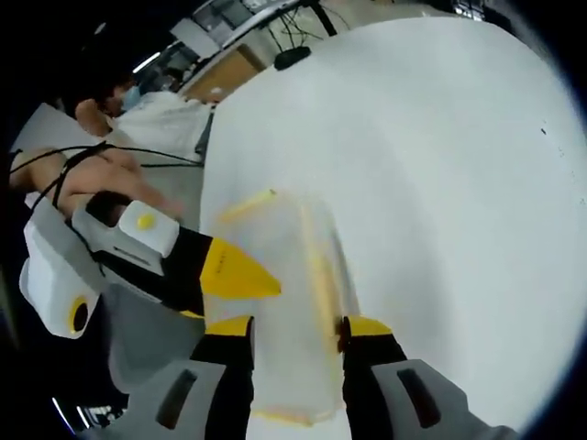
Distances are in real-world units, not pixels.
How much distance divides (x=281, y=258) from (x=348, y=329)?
0.446 feet

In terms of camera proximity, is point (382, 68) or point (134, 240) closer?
point (134, 240)

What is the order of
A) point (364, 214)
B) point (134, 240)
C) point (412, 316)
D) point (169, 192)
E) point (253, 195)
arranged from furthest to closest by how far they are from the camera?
1. point (169, 192)
2. point (253, 195)
3. point (364, 214)
4. point (412, 316)
5. point (134, 240)

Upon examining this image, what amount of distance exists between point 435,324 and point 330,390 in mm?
123

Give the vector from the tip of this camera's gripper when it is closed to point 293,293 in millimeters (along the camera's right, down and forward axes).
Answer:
(-15, 18, 71)

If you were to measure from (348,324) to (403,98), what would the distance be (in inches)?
10.69

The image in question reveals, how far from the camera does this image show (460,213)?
0.440 ft

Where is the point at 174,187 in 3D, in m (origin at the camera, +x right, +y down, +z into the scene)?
(-0.242, -0.075, 0.325)

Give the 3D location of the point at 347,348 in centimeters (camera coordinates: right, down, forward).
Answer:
(2.5, 6.2, 8.0)

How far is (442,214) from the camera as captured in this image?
0.14 metres

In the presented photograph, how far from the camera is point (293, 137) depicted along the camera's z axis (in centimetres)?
26.2

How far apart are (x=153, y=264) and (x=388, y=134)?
0.25 meters

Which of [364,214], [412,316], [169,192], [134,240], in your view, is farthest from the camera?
[169,192]

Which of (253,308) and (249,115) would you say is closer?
(253,308)

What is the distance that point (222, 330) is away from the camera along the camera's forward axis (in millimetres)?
81

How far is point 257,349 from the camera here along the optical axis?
20.0 cm

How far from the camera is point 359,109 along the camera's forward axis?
22.0 centimetres

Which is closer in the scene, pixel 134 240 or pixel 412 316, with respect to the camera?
pixel 134 240

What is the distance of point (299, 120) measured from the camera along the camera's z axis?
268 millimetres

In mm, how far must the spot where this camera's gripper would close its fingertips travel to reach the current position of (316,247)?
79

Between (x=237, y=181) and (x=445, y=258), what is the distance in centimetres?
29.6

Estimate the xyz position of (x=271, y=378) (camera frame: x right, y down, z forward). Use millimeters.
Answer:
(-31, 186, 180)

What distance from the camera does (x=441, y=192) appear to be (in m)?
0.15

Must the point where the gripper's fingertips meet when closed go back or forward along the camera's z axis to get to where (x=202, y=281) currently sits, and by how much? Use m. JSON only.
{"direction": "back", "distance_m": 0.047}

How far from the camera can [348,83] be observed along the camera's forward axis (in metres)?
0.24

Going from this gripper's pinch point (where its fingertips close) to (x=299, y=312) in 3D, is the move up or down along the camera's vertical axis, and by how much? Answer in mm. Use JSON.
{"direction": "down", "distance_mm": 36}

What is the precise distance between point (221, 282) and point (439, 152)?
228mm
